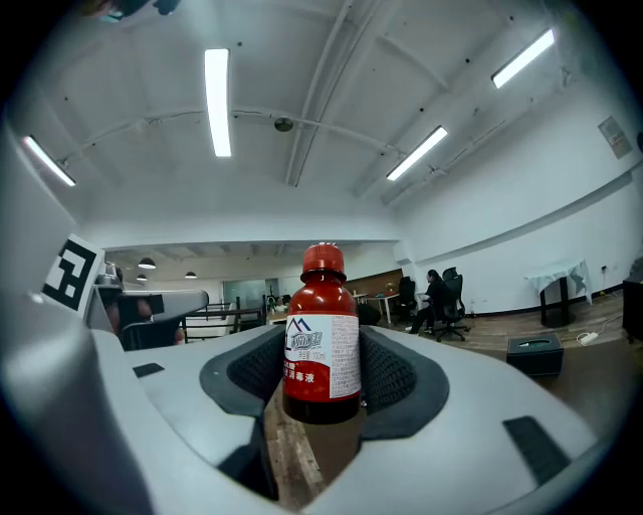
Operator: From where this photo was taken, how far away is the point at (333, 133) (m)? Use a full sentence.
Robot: Looking through the camera, the point at (333, 133) is about 2.15m away.
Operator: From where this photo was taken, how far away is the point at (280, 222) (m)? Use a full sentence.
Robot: Looking through the camera, the point at (280, 222) is about 2.83m away.
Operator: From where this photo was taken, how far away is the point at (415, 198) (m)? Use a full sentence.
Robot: Looking through the camera, the point at (415, 198) is about 3.38m away.
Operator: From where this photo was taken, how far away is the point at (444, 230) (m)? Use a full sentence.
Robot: Looking through the camera, the point at (444, 230) is about 2.79m away.
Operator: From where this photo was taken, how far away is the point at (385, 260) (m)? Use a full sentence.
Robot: Looking through the camera, the point at (385, 260) is about 4.72m away.
